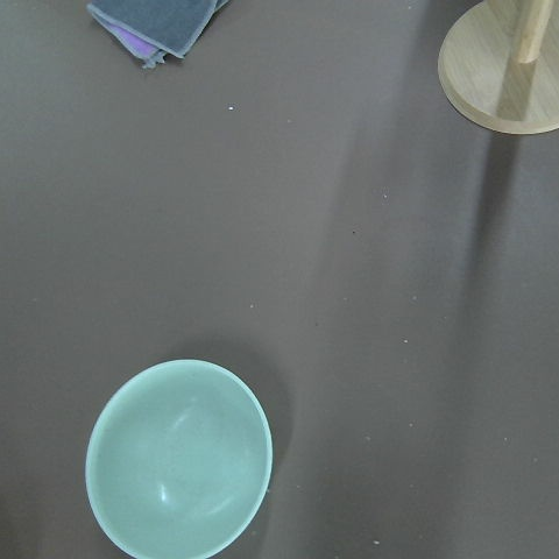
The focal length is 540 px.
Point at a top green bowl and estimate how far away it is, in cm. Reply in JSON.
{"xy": [179, 453], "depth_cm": 42.7}
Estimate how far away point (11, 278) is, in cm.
50.2
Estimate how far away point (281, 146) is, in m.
0.509
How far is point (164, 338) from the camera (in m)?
0.462
